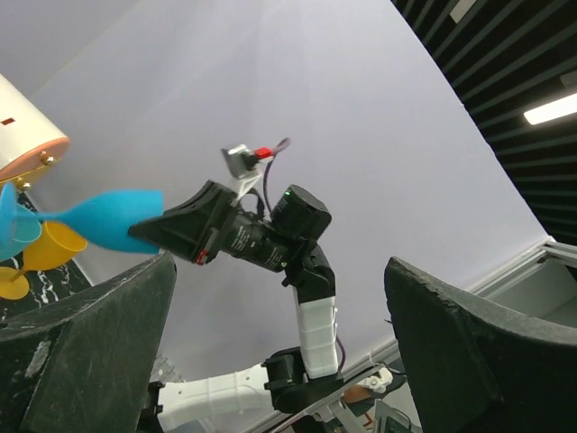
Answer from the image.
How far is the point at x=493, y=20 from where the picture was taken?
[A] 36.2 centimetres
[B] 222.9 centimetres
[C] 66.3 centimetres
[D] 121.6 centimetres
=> [B]
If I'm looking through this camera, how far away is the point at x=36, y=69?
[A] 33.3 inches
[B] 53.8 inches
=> [A]
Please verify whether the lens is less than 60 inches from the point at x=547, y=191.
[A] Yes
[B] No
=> [B]
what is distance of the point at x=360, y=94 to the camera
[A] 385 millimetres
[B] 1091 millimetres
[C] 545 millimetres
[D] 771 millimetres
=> [D]
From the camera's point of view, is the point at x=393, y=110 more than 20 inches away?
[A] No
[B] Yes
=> [B]
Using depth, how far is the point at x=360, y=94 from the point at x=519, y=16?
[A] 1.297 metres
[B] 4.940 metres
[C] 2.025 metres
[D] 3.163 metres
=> [C]
